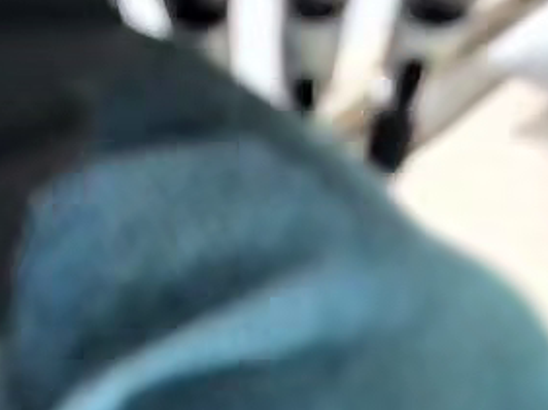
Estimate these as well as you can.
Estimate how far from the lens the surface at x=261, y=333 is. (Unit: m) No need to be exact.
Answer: 0.08 m
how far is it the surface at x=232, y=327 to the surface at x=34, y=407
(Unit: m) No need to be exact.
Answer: 0.03 m
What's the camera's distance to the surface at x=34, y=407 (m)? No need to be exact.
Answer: 0.08 m
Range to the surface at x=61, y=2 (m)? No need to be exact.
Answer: 0.06 m
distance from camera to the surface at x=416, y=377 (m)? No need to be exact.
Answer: 0.08 m
